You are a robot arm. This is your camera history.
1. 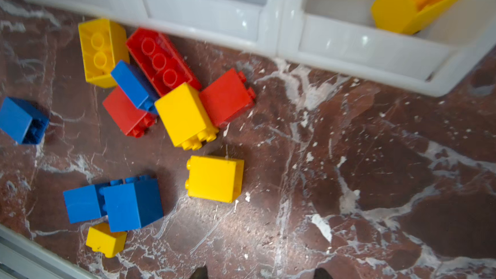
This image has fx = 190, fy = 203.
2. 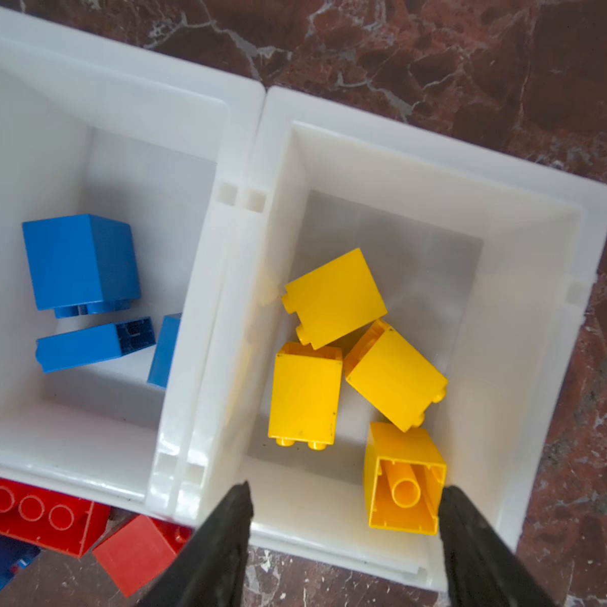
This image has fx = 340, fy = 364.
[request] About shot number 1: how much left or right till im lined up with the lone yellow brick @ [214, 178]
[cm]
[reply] 3 left
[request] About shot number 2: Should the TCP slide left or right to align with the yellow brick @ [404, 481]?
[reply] right
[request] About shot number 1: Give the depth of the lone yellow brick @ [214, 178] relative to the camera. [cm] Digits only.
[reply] 16
